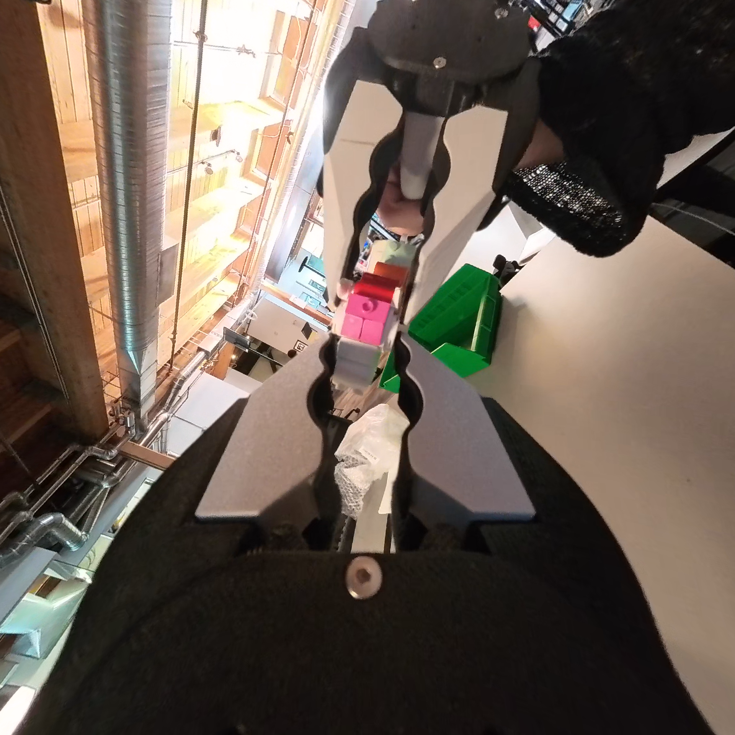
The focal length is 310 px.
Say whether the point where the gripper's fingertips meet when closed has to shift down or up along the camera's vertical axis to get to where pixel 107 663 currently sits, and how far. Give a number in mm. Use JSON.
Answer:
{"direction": "down", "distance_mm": 56}

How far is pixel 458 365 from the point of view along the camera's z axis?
1.942 ft

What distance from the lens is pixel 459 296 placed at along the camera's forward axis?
27.85 inches

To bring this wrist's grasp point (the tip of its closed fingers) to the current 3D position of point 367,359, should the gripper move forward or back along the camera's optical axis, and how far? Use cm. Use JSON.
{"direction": "back", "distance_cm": 2.8}

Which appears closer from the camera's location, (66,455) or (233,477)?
(233,477)

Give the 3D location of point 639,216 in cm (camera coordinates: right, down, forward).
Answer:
(19.7, -10.9, 22.3)

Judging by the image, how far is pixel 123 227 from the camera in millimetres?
2379

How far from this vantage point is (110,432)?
4328 millimetres

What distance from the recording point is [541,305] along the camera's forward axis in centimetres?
52.0

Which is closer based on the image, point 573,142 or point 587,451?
point 573,142

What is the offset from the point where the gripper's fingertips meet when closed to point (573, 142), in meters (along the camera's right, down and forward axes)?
(0.142, -0.140, 0.061)

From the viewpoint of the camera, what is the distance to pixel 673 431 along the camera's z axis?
0.27 m

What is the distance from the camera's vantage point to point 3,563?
3242mm

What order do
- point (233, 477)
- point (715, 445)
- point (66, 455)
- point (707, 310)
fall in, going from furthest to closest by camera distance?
point (66, 455) > point (707, 310) > point (715, 445) > point (233, 477)

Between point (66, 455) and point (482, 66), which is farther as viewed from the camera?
point (66, 455)

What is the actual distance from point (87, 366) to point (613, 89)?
426.7 centimetres

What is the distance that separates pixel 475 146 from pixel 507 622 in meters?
0.16

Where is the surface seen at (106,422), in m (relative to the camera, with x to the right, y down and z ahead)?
(-3.526, 0.747, 4.162)

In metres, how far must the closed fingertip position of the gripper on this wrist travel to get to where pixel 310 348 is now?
0.04

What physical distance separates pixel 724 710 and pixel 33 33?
2.83 m

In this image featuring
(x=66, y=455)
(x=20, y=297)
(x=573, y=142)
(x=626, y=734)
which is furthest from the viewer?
(x=66, y=455)

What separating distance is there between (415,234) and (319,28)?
6314mm

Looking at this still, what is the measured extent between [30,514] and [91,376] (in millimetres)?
1714

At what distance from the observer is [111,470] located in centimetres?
449.5

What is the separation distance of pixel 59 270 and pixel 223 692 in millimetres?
3317

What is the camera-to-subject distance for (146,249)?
8.597 feet

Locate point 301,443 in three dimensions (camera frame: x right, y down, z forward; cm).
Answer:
(-1.7, 1.9, 7.9)
